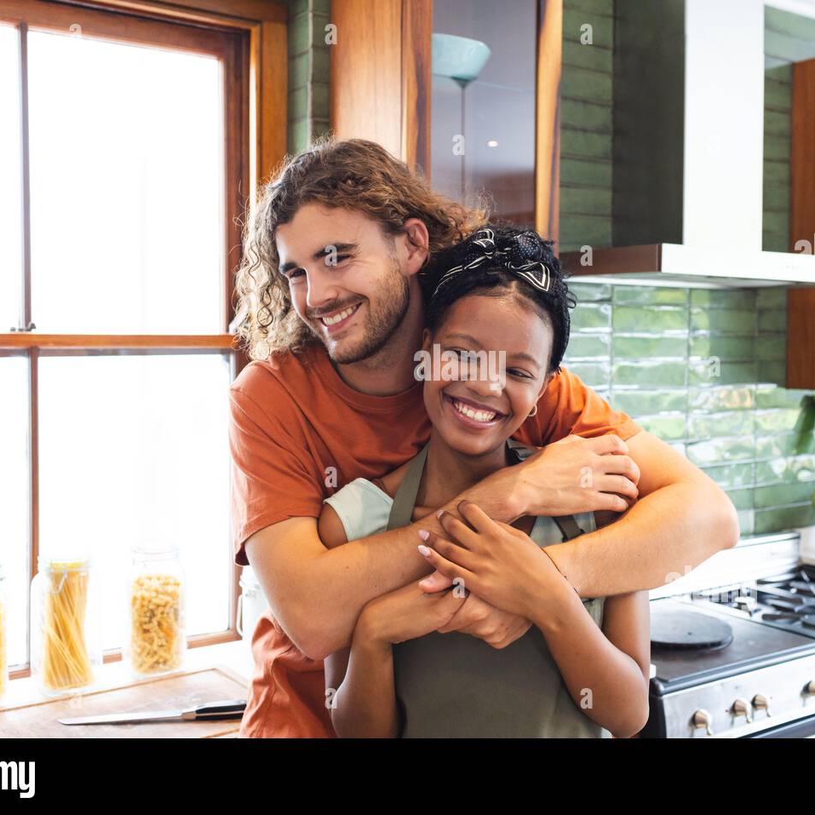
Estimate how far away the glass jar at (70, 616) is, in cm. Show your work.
Edges: (59, 557), (68, 692)
Actual size across the line of sight ≈ 27.2 cm
Size in pixels = sqrt((68 - 59)^2 + (692 - 557)^2) = 135 px
Focal length ≈ 950 px
Distance from the camera = focal length * actual size / size in pixels = 950 * 27.2 / 135 = 191.4 cm
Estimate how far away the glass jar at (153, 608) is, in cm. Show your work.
Edges: (157, 543), (157, 674)
Actual size across the line of sight ≈ 27.6 cm
Size in pixels = 674 - 543 = 131 px
Distance from the camera = focal length * actual size / size in pixels = 950 * 27.6 / 131 = 200.2 cm
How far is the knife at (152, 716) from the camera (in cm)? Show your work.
Edges: (60, 723), (245, 709)
Actual size across the line of sight ≈ 34.7 cm
Size in pixels = sqrt((245 - 60)^2 + (723 - 709)^2) = 186 px
Distance from the camera = focal length * actual size / size in pixels = 950 * 34.7 / 186 = 177.2 cm
